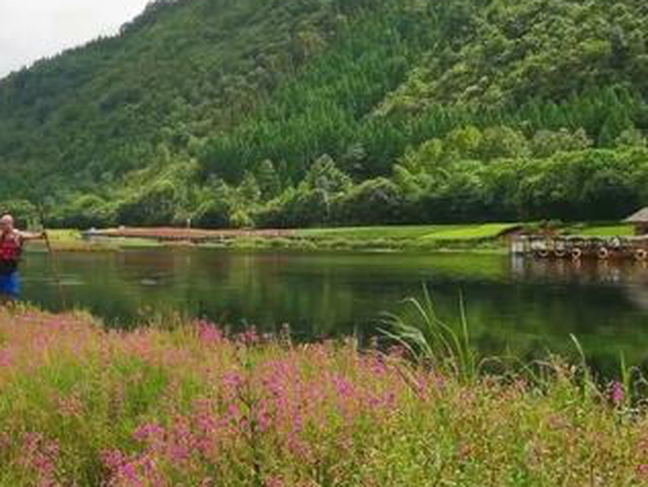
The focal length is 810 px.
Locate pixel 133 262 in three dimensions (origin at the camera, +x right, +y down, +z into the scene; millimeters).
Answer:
(-16183, 1688, 67328)

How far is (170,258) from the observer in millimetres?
75592

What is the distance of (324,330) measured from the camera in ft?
78.4

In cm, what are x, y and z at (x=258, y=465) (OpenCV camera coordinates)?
(-46, 152, 552)

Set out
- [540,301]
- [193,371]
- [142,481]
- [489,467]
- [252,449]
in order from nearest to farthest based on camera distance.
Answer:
[489,467]
[142,481]
[252,449]
[193,371]
[540,301]

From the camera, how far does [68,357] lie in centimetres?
869

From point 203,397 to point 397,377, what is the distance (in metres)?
2.24

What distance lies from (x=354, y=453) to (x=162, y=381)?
11.0 ft

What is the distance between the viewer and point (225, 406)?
6.51m

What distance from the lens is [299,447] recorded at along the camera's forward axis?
5.40m

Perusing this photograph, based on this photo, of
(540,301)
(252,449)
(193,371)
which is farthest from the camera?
(540,301)

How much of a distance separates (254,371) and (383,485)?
301 centimetres

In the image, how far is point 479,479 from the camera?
360 centimetres

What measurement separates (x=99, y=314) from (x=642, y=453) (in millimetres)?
24209

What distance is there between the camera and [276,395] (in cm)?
623

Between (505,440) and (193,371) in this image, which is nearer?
(505,440)

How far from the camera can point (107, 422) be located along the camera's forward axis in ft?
22.1

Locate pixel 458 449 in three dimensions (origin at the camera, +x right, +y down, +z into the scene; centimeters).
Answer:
(64, 100, 406)

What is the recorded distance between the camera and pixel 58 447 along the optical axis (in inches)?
225

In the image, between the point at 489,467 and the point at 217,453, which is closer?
the point at 489,467

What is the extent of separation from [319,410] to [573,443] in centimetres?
227

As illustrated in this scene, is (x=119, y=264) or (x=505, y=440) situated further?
(x=119, y=264)

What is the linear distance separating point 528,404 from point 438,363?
2.12 metres
